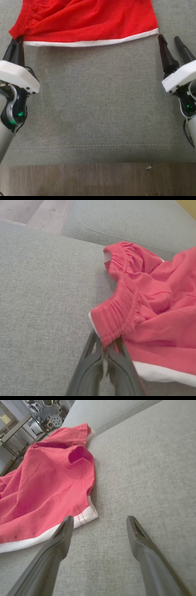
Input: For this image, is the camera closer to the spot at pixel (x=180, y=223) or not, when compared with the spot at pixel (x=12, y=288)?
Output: No
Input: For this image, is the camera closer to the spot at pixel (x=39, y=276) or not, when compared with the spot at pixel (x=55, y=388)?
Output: No
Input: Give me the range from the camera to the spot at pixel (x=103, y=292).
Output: 22.0 cm
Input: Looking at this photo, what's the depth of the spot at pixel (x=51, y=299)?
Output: 19.2 cm
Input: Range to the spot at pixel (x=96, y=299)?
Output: 20.8 cm
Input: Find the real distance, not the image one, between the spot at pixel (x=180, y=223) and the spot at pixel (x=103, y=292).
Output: 54.4 cm
